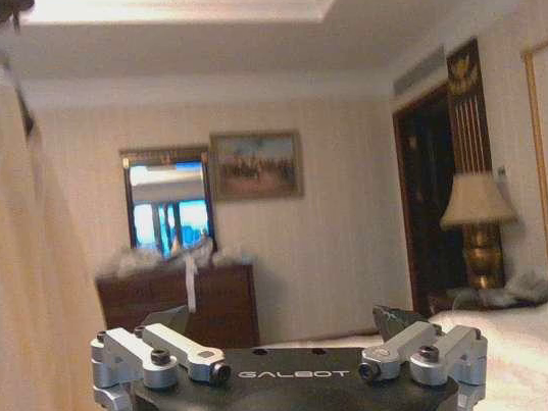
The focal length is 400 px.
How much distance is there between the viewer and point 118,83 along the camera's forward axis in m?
3.471

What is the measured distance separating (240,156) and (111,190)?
3.771ft

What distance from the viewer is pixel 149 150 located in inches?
134.74

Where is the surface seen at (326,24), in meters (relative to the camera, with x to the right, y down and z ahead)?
(0.373, -1.303, 2.958)

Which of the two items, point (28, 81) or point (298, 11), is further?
point (28, 81)

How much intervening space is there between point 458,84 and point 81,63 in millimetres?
2846

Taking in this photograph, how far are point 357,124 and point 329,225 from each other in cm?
101.9

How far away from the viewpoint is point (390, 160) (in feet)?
13.040

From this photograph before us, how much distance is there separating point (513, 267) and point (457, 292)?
0.474 metres

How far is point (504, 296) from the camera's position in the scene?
7.419 ft

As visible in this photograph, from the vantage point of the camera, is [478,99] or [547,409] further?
[478,99]

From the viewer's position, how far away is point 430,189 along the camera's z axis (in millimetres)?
3834

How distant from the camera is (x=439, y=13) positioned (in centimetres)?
297.3

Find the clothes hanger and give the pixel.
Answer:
(21, 104)

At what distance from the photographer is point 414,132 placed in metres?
3.877

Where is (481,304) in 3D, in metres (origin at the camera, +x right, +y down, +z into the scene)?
(1.124, 0.539, 2.193)

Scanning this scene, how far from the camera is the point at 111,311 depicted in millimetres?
2827
